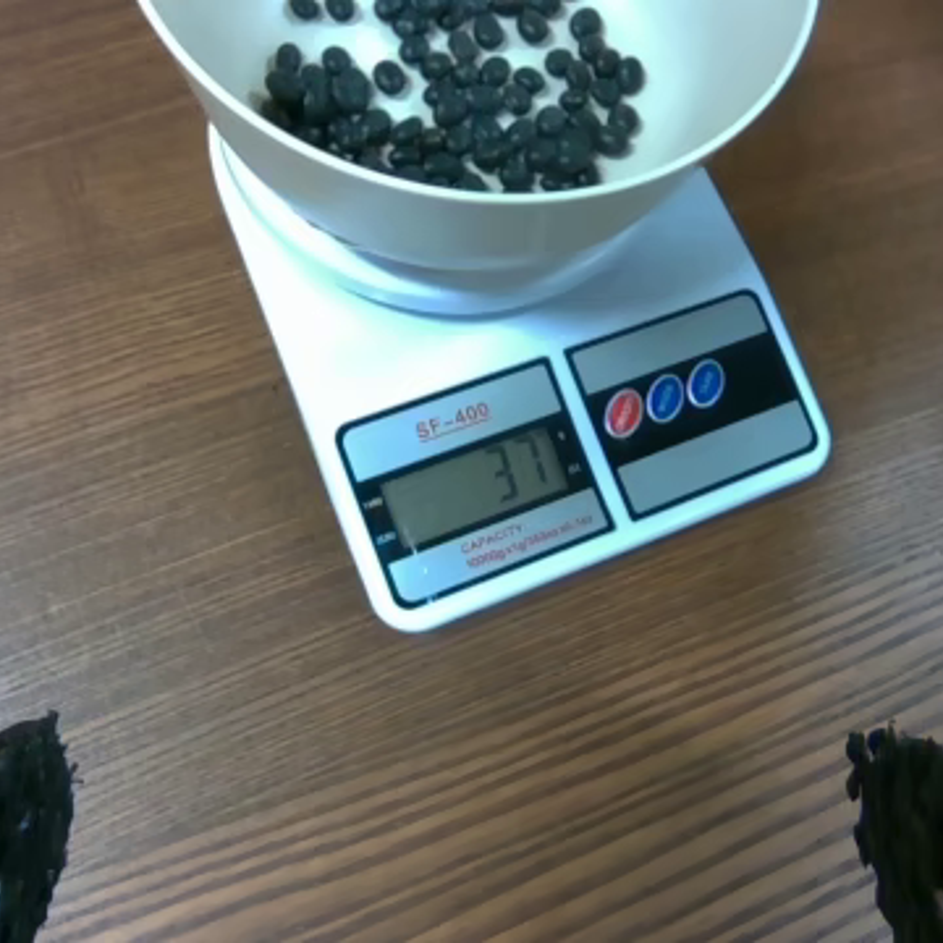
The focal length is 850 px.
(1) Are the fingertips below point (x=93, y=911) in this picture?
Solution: No.
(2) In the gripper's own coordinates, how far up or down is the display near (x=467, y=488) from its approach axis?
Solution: The up/down move of the end effector in its own frame that lines it up with the display near (x=467, y=488) is 4 centimeters down.
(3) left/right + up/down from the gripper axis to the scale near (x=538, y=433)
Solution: The sideways and vertical offset from the gripper's axis to the scale near (x=538, y=433) is 2 centimeters to the right and 3 centimeters down.
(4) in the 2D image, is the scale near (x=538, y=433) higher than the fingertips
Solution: Yes.
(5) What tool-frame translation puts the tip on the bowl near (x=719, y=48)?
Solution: You'd move 7 centimeters to the right, 8 centimeters up and 20 centimeters forward.
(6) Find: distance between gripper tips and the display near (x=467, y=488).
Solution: 15 centimeters in a straight line.
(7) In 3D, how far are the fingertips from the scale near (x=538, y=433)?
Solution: 16 centimeters from the fingertips.
